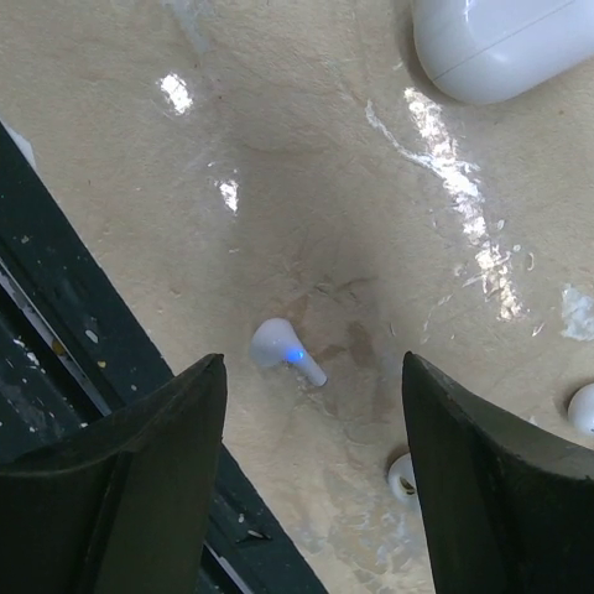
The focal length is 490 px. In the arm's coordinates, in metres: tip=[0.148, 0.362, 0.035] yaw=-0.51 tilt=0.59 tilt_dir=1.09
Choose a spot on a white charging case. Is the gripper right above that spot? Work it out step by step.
White charging case: at (485, 50)
Where the gripper would land: (315, 334)
Offset right in the image: about 0.043 m
Offset up in the image: about 0.086 m
Image right, in the arm's axes = (cos(yaw), sin(yaw)) = (cos(-0.51), sin(-0.51)) = (0.873, -0.488)
Image up, in the arm's axes = (-sin(yaw), cos(yaw)) = (0.488, 0.873)
Move = offset right * image right + offset up * image up = 0.043 * (0.873, -0.488) + 0.086 * (0.488, 0.873) = (0.080, 0.054) m
Goal = tip + move = (0.148, 0.362) + (0.080, 0.054) = (0.228, 0.416) m
Distance to move = sqrt(0.080^2 + 0.054^2) = 0.097 m
Lined up (within 0.02 m)? 0.097 >= 0.02, so no
